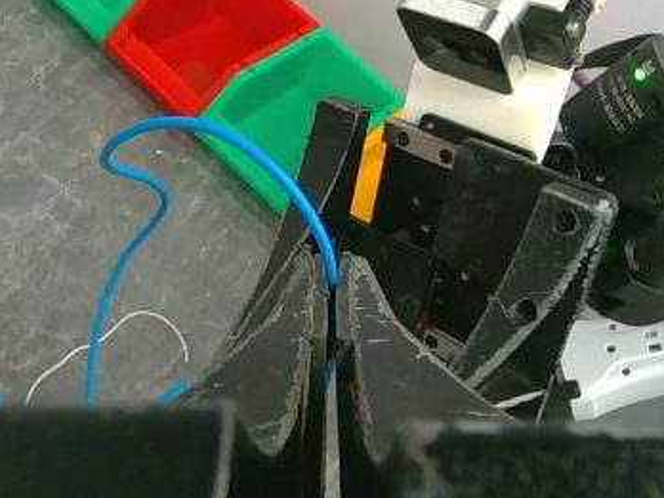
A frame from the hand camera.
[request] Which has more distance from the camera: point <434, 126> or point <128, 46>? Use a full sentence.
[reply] Out of point <128, 46> and point <434, 126>, the one further from the camera is point <128, 46>.
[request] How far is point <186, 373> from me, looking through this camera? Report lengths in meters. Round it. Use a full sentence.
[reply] Judging by eye, point <186, 373> is 0.59 m from the camera.
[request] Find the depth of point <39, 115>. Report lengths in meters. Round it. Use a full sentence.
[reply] From the lens, point <39, 115> is about 0.66 m away.
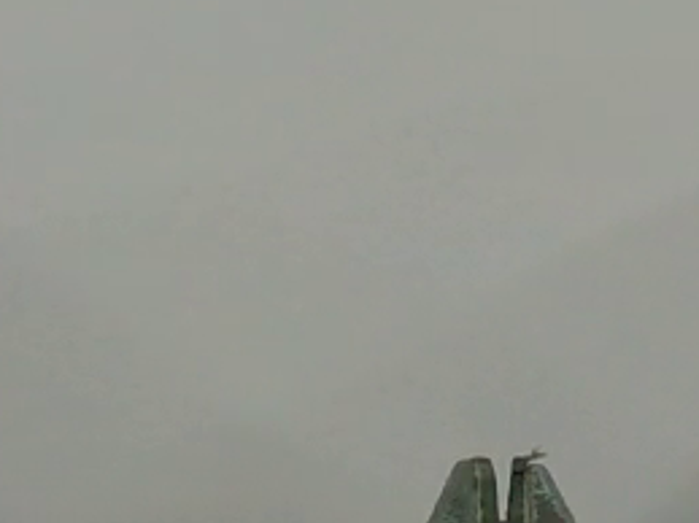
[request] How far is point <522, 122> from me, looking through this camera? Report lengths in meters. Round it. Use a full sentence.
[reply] Judging by eye, point <522, 122> is 0.61 m from the camera.
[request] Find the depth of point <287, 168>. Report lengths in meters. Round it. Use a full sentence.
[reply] From the lens, point <287, 168> is about 0.63 m away.
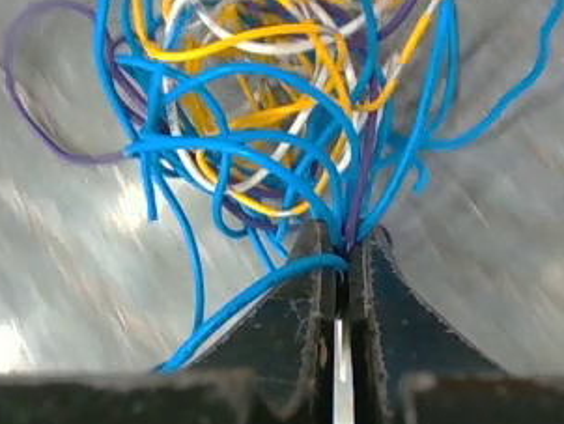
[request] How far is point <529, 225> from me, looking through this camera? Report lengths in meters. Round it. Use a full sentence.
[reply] Judging by eye, point <529, 225> is 0.17 m from the camera.
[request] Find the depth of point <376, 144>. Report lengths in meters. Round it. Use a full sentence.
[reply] From the lens, point <376, 144> is about 0.17 m away.
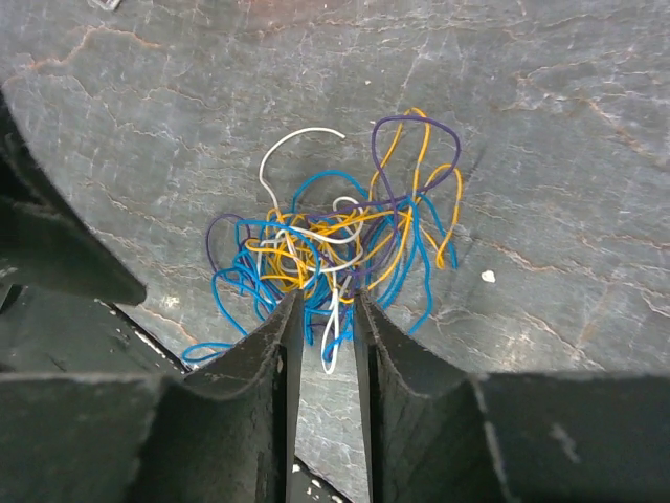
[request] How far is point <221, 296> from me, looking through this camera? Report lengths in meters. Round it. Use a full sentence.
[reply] Judging by eye, point <221, 296> is 0.27 m from the camera.
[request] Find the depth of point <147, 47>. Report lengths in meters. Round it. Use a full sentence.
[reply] From the lens, point <147, 47> is about 0.31 m away.
